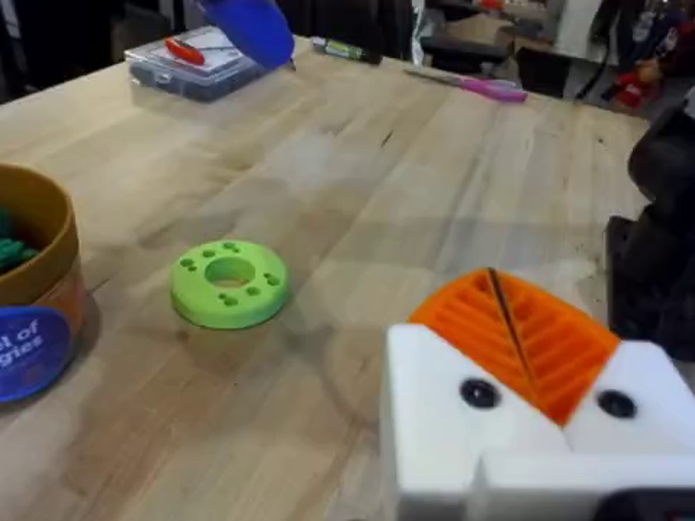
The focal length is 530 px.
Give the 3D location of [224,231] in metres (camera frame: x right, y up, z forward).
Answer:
(-0.111, 0.026, 0.478)

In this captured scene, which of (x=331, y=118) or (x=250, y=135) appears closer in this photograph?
(x=250, y=135)

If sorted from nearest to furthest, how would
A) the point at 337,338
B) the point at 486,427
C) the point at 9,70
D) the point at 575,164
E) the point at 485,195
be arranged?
the point at 486,427
the point at 337,338
the point at 485,195
the point at 575,164
the point at 9,70

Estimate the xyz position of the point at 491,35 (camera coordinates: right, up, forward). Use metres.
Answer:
(0.443, 0.692, 1.623)

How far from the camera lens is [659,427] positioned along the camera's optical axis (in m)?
0.107

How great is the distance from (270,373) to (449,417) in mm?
262

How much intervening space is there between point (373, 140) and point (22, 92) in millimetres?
2275

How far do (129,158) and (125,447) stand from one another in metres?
0.353

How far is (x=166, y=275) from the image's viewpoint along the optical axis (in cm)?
42.2

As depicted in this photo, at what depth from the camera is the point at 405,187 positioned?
1.911ft

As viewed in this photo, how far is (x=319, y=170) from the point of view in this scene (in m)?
0.593

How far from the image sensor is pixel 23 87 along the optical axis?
233.9 centimetres

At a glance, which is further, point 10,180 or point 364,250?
point 364,250

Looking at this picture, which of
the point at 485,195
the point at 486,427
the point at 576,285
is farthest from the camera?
the point at 485,195

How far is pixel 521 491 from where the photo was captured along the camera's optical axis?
0.275ft

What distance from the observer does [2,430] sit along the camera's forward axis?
0.302m

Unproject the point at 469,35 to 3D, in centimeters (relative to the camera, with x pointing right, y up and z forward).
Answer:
(37.1, 68.3, 160.3)

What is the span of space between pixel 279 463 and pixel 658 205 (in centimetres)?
35.0

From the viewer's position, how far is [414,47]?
1.621 metres

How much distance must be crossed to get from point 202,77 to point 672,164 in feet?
1.803

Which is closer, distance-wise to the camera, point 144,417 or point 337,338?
point 144,417

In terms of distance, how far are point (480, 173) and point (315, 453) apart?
1.411 feet

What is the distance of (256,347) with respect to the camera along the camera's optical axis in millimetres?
372
